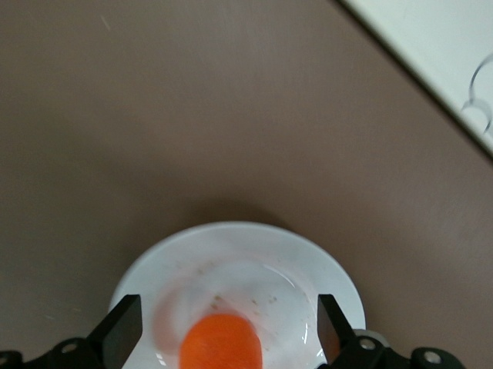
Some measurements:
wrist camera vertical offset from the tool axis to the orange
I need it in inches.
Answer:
3 down
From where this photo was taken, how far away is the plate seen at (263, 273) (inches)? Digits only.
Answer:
11
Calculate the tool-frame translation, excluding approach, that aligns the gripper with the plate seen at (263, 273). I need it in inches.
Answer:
1 right, 1 down
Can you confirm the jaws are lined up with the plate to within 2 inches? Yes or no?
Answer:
Yes.
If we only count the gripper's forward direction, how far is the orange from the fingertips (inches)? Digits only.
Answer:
3
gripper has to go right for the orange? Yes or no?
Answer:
No.
